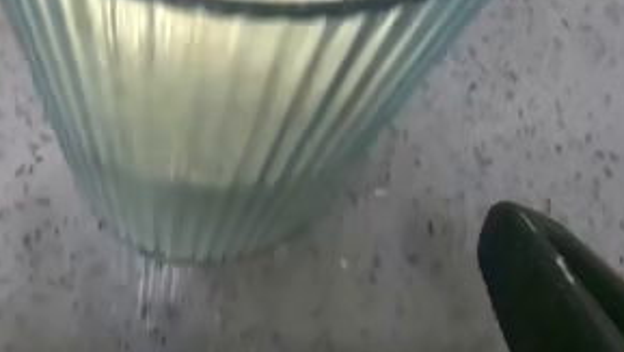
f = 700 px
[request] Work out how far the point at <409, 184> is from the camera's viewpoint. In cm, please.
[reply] around 19.6 cm
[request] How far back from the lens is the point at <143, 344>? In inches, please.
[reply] around 6.4 in
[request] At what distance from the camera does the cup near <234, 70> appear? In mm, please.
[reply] around 87 mm
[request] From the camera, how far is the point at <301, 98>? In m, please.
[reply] around 0.095 m
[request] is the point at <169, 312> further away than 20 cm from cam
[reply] nope
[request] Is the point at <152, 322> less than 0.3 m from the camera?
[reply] yep
